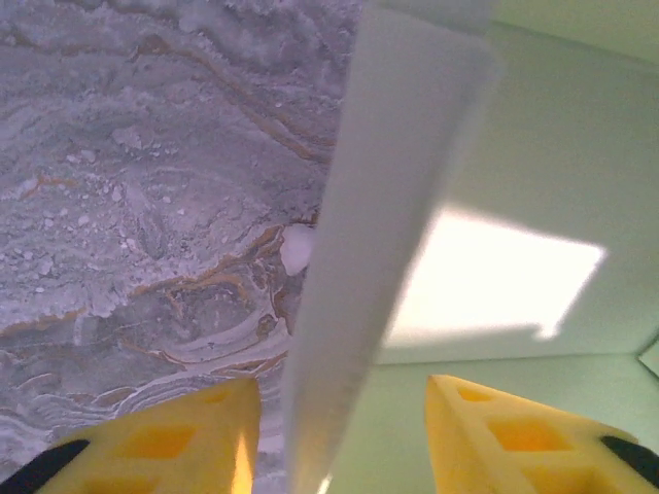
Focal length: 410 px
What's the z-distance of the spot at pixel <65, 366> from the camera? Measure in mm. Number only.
154
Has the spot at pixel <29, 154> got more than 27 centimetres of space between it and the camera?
No.
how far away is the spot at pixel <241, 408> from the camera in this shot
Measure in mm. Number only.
79
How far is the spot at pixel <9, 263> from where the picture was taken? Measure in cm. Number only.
14.9
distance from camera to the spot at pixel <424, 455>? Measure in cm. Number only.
11.7
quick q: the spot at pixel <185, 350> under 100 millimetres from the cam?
No.
